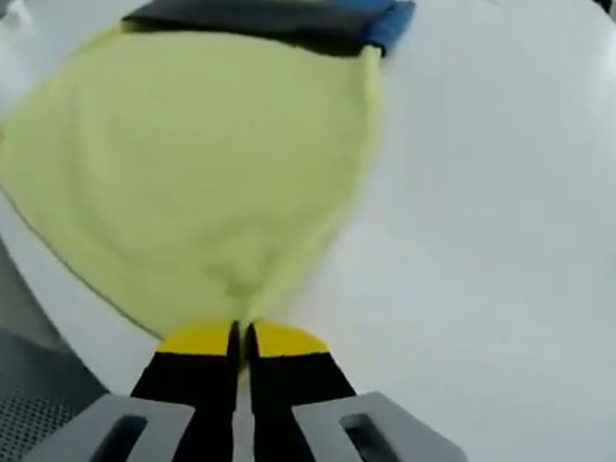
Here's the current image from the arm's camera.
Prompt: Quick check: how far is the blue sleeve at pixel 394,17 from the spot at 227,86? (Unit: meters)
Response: A string stretched from the blue sleeve at pixel 394,17 to the spot at 227,86 would measure 0.181 m.

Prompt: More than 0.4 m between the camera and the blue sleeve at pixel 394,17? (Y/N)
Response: N

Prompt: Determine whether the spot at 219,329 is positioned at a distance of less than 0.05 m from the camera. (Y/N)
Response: N

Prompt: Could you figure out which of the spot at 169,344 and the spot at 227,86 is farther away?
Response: Between the spot at 227,86 and the spot at 169,344, the one that lies farther from the camera is the spot at 227,86.

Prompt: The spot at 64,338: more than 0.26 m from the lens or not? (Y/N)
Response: N

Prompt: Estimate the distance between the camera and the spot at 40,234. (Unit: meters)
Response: From the viewpoint of this photo, the spot at 40,234 is 0.153 m away.

